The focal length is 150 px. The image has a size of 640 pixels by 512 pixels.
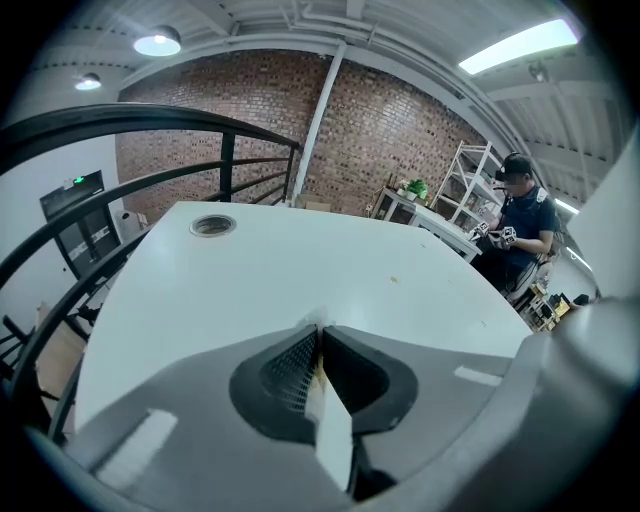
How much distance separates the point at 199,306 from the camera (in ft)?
0.332

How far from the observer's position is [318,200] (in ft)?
7.478

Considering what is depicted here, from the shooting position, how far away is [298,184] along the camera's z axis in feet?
6.812

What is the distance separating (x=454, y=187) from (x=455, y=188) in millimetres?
30

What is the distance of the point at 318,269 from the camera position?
0.596ft

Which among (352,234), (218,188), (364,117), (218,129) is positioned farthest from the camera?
(218,188)

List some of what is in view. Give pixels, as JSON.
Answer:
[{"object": "person", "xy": [521, 216]}]

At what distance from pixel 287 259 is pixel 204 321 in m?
0.109

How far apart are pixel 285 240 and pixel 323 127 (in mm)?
2320

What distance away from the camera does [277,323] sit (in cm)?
11.4

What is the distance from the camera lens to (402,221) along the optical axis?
2.244 metres

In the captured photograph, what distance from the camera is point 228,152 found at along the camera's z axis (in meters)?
0.644

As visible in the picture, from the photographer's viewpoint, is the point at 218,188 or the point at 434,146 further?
the point at 218,188

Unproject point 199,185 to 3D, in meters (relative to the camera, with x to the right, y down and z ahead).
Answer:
(-2.248, -1.278, 2.247)

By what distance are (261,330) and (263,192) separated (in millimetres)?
2618

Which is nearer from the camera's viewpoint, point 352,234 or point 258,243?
point 258,243

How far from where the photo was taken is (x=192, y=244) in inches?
5.92

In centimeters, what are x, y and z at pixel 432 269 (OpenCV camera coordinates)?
(23.6, 3.3, 27.5)
